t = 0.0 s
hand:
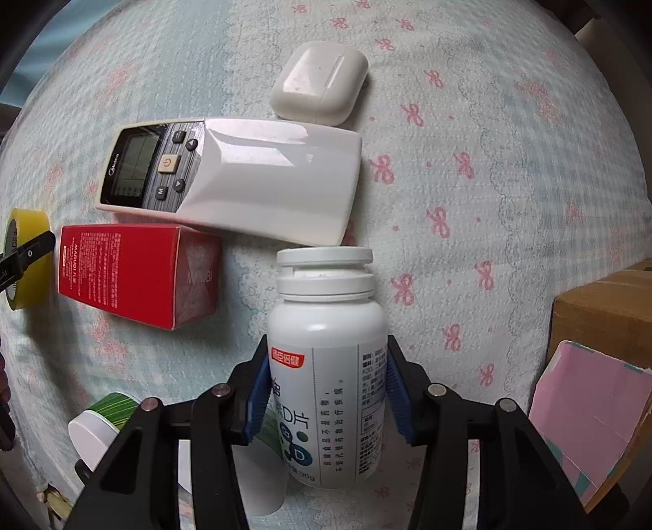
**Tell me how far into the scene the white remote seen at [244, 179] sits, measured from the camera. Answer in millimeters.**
97 mm from the camera.

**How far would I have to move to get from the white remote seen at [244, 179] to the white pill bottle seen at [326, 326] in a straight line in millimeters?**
Somewhere around 69 mm.

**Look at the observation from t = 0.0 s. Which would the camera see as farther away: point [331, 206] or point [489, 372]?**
My answer is point [489, 372].

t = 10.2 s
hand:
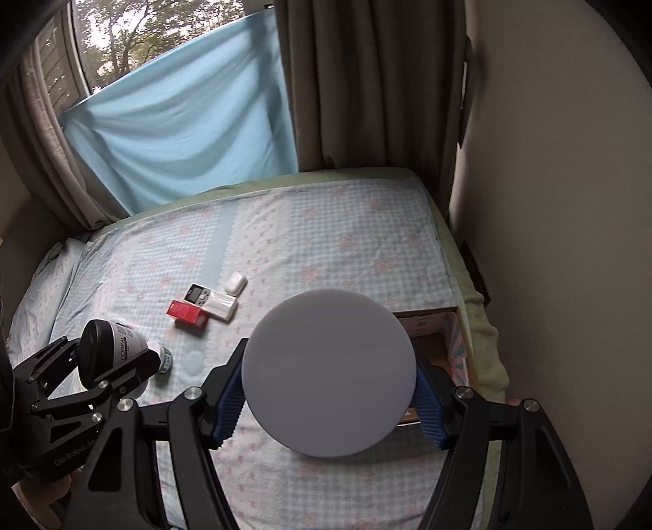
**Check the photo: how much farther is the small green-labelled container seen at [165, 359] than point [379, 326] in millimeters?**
The small green-labelled container seen at [165, 359] is 355 mm farther back.

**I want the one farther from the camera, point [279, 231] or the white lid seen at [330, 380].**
It would be point [279, 231].

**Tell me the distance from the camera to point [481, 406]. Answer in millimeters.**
It's roughly 62 mm from the lens.

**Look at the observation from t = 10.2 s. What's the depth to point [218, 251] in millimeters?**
About 635 mm.

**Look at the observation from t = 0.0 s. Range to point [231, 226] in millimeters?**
It's roughly 100 mm from the lens.

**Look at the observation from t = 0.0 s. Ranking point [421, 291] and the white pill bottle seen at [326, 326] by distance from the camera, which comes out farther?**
That would be point [421, 291].

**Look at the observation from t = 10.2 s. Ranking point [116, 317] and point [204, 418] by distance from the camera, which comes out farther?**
Point [116, 317] lies farther out.

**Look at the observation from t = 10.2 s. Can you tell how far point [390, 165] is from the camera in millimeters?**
The depth is 824 mm.

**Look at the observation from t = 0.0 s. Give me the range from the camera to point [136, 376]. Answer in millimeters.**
About 122 mm.

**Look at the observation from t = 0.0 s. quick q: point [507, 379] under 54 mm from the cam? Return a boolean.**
False

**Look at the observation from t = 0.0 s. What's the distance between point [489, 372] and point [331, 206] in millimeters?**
I get 131 mm.

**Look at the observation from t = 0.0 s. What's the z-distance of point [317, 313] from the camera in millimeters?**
I'd estimate 84 mm.

